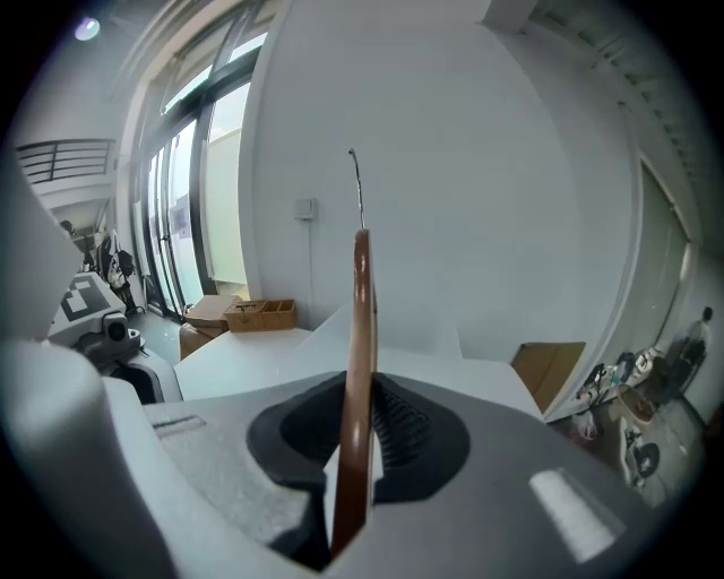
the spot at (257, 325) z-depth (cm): 67.0
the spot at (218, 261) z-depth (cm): 129.1
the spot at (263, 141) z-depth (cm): 56.7
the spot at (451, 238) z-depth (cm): 58.2
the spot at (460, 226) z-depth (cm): 56.3
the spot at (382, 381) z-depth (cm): 9.2
